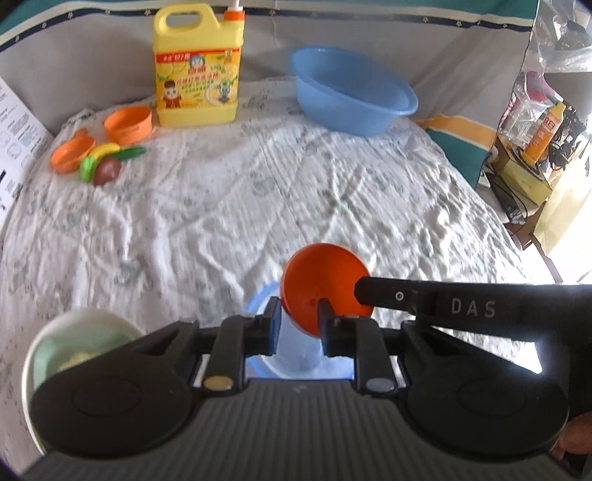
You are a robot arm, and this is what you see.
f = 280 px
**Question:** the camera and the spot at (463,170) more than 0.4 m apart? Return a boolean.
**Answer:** true

